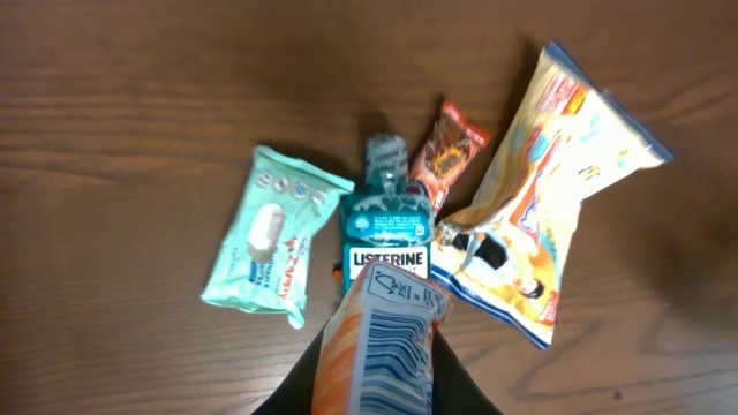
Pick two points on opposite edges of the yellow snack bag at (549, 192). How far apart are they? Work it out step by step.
Real size ≈ 19.6 cm
Edges: (475, 306), (611, 97)
Apparent size = √((611 - 475)² + (306 - 97)²) = 249 px
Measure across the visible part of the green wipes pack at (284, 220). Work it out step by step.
Real size ≈ 11.7 cm
Edges: (252, 311), (306, 163)
Apparent size = √((306 - 252)² + (311 - 163)²) = 158 px
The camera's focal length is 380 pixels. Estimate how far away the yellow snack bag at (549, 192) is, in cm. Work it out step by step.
Distance = focal length × real size / apparent size = 380 × 19.6 / 249 = 29.9 cm
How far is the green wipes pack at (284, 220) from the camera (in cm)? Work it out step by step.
Distance = focal length × real size / apparent size = 380 × 11.7 / 158 = 28.1 cm
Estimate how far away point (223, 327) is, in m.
0.292
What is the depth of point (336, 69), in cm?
32.0
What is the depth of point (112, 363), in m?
0.277
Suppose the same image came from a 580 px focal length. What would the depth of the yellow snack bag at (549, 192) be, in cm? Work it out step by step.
Distance = focal length × real size / apparent size = 580 × 19.6 / 249 = 45.7 cm
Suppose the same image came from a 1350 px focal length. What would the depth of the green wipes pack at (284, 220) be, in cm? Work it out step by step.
Distance = focal length × real size / apparent size = 1350 × 11.7 / 158 = 100.0 cm
